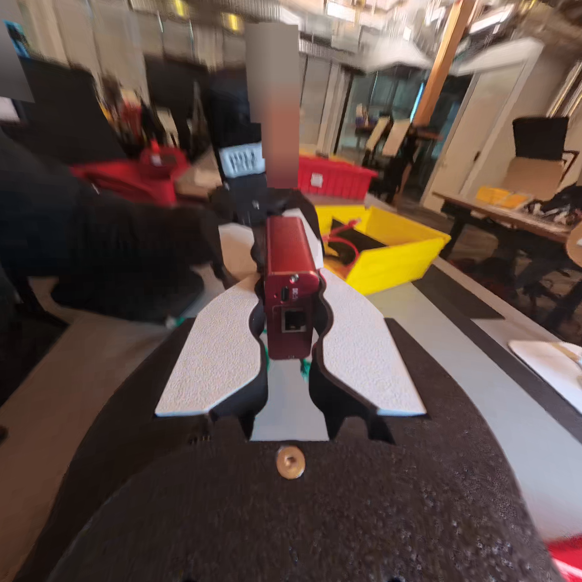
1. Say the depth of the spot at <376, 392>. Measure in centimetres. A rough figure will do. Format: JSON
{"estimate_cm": 7}
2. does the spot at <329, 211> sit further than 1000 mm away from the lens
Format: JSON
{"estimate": false}
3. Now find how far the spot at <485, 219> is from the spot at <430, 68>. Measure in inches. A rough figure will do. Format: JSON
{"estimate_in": 191}
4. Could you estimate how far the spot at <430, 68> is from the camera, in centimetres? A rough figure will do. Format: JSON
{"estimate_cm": 464}
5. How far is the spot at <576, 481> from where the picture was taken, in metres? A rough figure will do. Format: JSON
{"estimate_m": 0.23}
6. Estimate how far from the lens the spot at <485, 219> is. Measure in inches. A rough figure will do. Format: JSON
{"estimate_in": 70}
